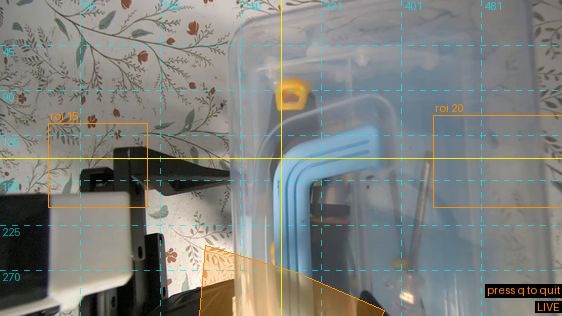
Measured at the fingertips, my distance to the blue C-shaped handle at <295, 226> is 1.3 inches.
